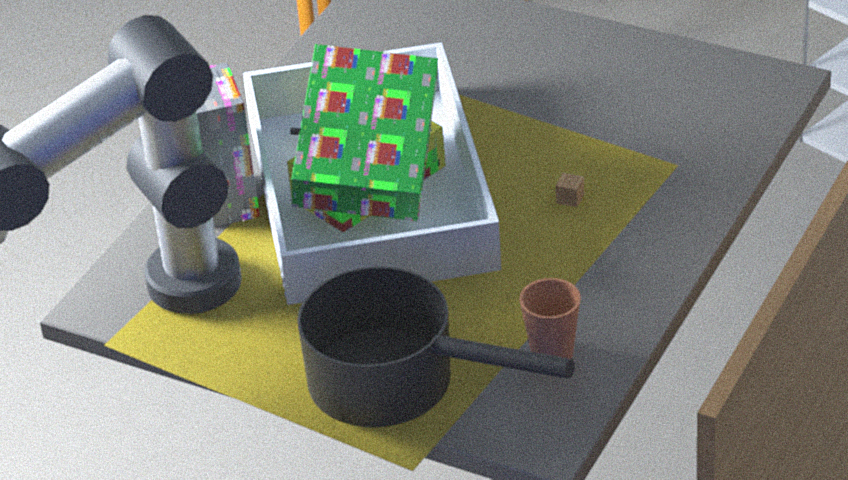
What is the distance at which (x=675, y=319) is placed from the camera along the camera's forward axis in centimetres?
287.4

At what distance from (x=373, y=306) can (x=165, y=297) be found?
255 millimetres

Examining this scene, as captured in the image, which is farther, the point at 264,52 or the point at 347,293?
the point at 264,52

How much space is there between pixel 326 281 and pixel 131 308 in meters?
0.275

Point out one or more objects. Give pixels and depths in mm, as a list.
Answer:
- pot (387, 333): 2876 mm
- cup (551, 316): 2760 mm

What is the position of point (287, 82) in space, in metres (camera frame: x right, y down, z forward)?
(-0.177, -0.204, 3.189)

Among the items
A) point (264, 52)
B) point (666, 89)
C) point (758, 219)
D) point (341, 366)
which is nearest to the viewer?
point (341, 366)

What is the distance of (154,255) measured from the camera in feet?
9.727

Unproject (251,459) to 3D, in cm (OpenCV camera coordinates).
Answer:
(-27.2, 34.7, 388.8)

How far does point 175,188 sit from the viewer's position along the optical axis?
110.68 inches

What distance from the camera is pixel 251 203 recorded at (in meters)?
3.049

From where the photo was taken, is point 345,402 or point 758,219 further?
point 758,219

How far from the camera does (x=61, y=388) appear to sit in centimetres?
404.4

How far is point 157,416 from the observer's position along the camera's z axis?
3.978 m

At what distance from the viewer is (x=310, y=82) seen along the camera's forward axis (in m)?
3.004

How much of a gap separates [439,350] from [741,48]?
2082mm

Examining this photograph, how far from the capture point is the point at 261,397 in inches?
110.65

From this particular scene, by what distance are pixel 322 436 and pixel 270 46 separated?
3.608 ft
